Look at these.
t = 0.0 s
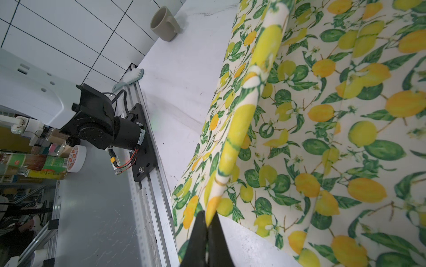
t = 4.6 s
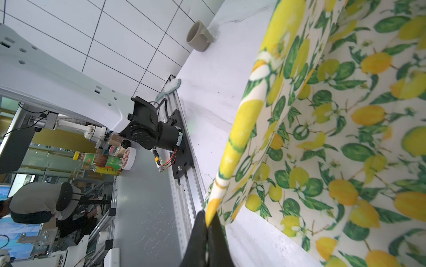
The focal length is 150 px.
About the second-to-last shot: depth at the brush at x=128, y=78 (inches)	18.8
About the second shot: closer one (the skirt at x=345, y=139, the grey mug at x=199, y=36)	skirt
